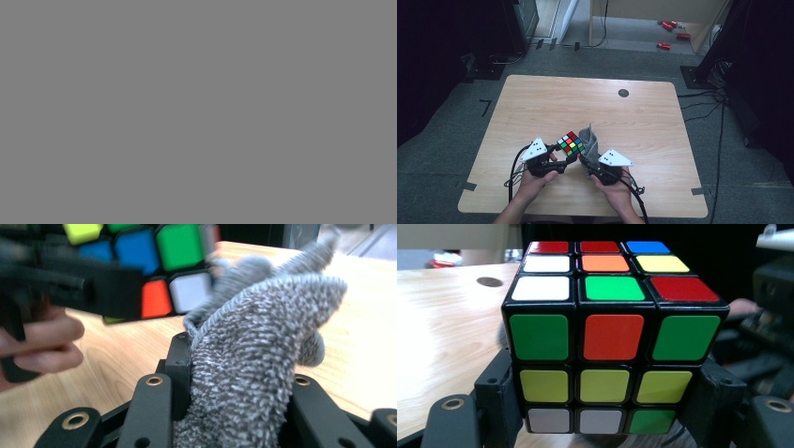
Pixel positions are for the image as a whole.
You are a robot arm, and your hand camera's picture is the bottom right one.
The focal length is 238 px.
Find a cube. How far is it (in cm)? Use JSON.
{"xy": [612, 336], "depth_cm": 7.1}
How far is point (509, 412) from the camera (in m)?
0.08
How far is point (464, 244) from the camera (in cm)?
156.7
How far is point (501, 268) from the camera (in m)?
0.53
